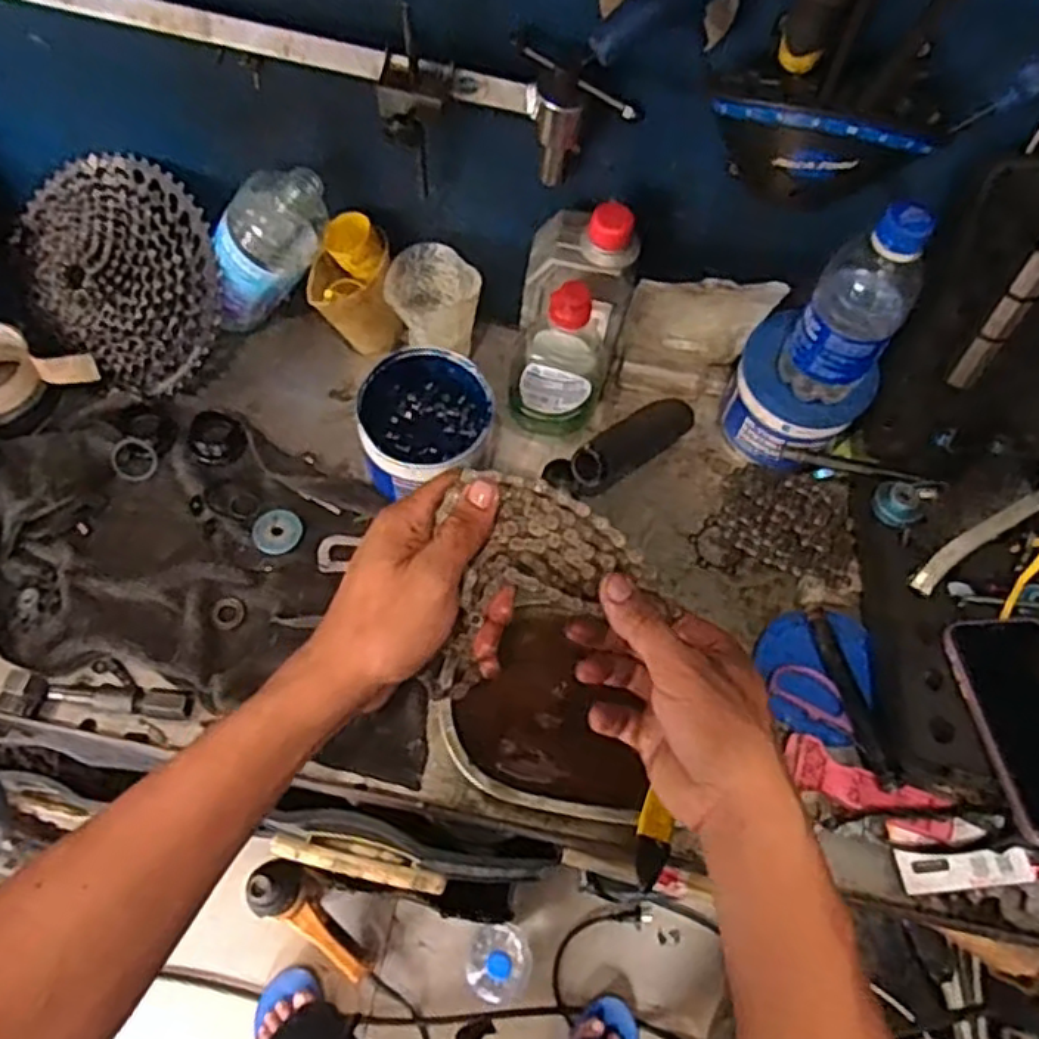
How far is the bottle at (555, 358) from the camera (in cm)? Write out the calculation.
Edges: (582, 281), (541, 434)
True span ≈ 12.5 cm
Apparent span = √((582 − 541)² + (434 − 281)²) = 158 px
Focal length ≈ 840 px
Distance from the camera = focal length × true span / apparent span = 840 × 12.5 / 158 = 66.5 cm
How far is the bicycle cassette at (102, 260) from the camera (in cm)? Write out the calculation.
Edges: (118, 152), (119, 391)
True span ≈ 19.2 cm
Apparent span = √((119 − 118)² + (391 − 152)²) = 239 px
Distance from the camera = focal length × true span / apparent span = 840 × 19.2 / 239 = 67.5 cm
